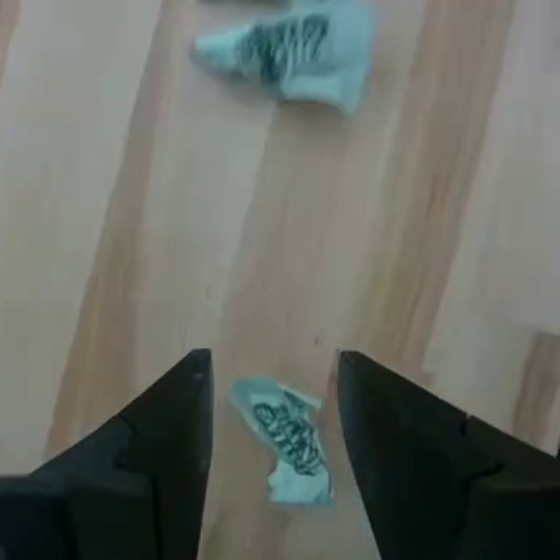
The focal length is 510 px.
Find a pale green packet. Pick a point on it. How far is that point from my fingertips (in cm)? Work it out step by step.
Where the fingertips would meet: pixel (278, 374), depth ≈ 11.0 cm
Pale green packet: pixel (274, 406), depth ≈ 17.8 cm
Ahead = object depth - fingertip depth = 17.8 - 11.0 = 6.8 cm
Right of the fingertips ≈ 0.5 cm
Down from the fingertips ≈ 2.3 cm
Distance = √(ahead² + right² + down²) = √(6.8² + 0.5² + 2.3²) = 7.2 cm
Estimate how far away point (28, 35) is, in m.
0.162
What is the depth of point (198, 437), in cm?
8.3
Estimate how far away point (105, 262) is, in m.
0.169
